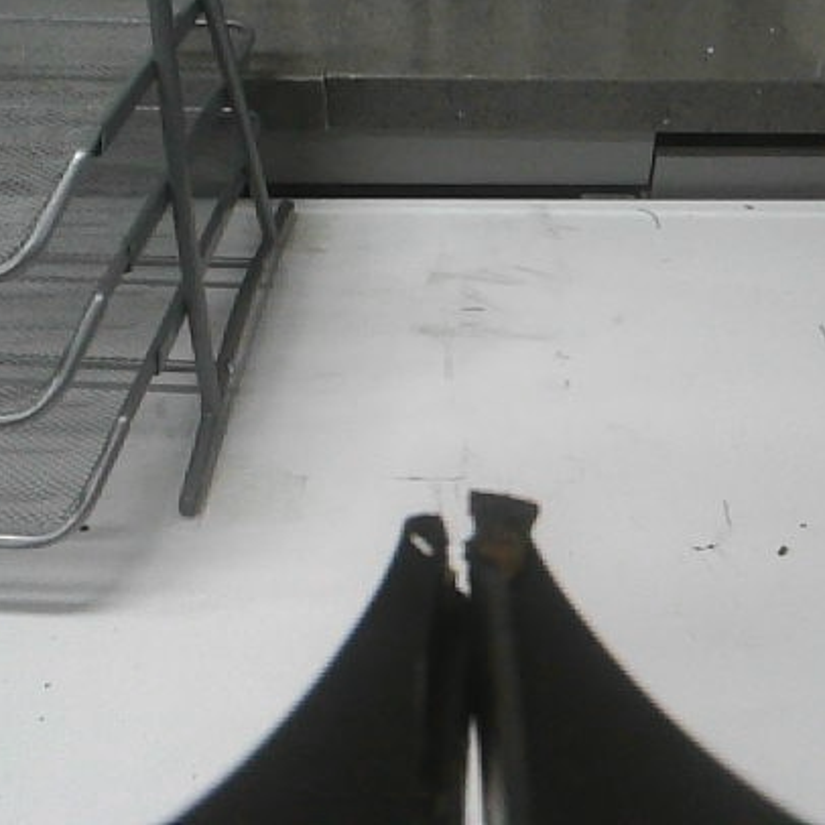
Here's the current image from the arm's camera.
Lateral offset, tool tip to the rack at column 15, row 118 (cm)? Tell me briefly. Roughly 20.7 cm left for the rack.
Along the approach vector, what's the offset from the TCP to the rack (cm)? Tell me briefly. Around 36.9 cm to go.
